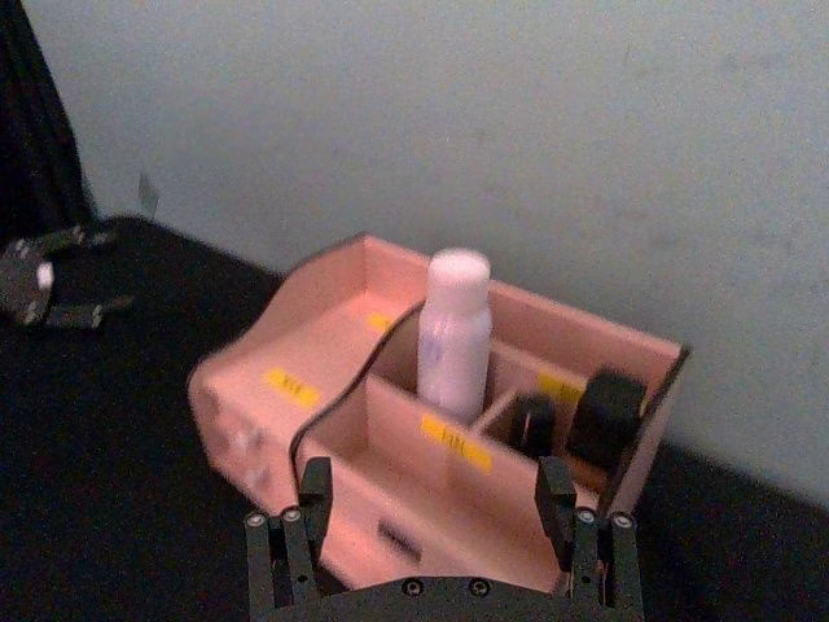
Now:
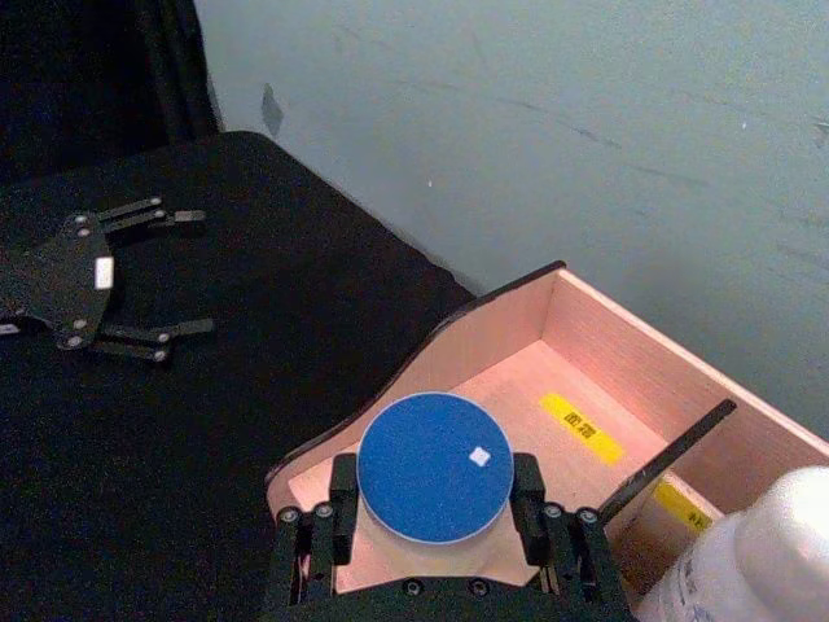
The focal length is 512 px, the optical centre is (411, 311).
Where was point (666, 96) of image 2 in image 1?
[410, 133]
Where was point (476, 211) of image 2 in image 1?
[321, 234]
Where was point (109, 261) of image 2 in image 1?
[49, 264]
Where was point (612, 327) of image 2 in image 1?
[400, 264]
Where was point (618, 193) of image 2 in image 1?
[402, 197]
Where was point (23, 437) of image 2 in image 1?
out of view
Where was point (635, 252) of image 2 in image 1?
[420, 233]
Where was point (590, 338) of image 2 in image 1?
[391, 277]
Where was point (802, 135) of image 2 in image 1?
[474, 143]
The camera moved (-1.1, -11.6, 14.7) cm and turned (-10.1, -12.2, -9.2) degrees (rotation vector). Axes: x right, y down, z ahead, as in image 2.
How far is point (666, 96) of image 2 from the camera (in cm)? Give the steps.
Same point in image 1: (410, 133)
Lens distortion: small
With the camera's turn undone = (410, 133) rotated by (10.1, 12.2, 9.2) degrees = (565, 29)
Shift in x = 565 - 666 = -101 px
Pixels from centre = 565 - 411 = 154 px
Depth = (focal length * move right - pixels from centre * move ahead) / shift = (512 * (-1.1) - 154 * 14.7) / (-101) = (-563.2 - 2263.8) / (-101) = -2827 / (-101) = 28.0 cm
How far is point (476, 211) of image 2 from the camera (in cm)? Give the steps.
Same point in image 1: (321, 234)
Lens distortion: small
With the camera's turn undone = (321, 234) rotated by (10.1, 12.2, 9.2) degrees = (451, 135)
Shift in y = 135 - 211 = -76 px
Pixels from centre = 135 - 311 = -176 px
Depth = (focal length * move down - pixels from centre * move ahead) / shift = (512 * (-11.6) - (-176) * 14.7) / (-76) = (-5939.2 - (-2587.2)) / (-76) = -3352 / (-76) = 44.1 cm
